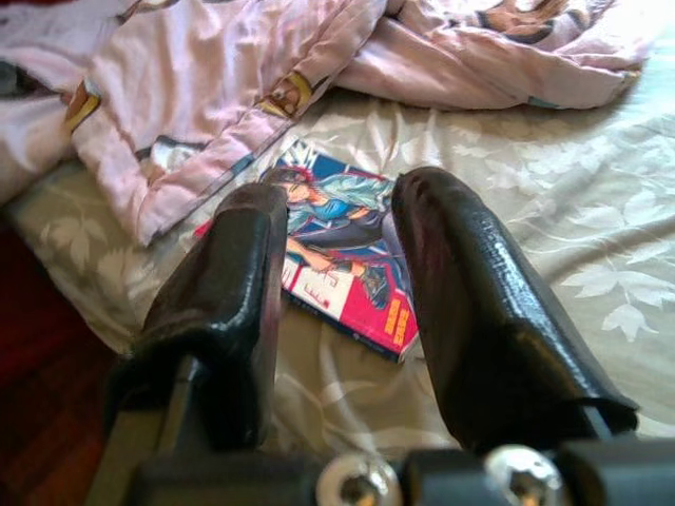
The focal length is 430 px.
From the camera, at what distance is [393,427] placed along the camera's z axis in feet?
0.927

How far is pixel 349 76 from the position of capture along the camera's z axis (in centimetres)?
49.5

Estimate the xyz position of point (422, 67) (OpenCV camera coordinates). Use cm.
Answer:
(10.0, -20.5, 48.4)

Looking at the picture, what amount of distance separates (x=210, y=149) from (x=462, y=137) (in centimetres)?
26.8

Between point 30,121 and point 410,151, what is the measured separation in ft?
1.375

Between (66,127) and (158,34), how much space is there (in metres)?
0.146

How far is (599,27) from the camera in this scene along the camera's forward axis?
49.3 cm

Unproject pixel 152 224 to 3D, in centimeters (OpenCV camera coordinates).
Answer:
(-16.8, -2.1, 38.8)

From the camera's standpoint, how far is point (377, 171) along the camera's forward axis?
0.427m

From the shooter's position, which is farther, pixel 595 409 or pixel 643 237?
pixel 643 237

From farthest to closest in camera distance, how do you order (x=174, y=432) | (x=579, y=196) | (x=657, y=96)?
(x=657, y=96)
(x=579, y=196)
(x=174, y=432)

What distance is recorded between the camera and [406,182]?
9.6 cm

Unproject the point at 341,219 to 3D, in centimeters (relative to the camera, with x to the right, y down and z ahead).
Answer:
(0.5, -2.4, 37.0)

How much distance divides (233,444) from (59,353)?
0.928 m

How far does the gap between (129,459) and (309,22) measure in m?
0.527

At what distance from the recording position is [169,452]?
0.188 feet

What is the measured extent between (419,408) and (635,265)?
21.2cm

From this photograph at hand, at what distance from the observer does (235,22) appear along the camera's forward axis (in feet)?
1.642

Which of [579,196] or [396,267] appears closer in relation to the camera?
[396,267]

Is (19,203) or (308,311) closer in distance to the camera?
(308,311)

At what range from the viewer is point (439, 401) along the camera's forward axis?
0.085m

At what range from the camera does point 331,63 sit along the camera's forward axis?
48.1 centimetres

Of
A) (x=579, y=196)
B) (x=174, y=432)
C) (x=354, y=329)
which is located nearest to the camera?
(x=174, y=432)
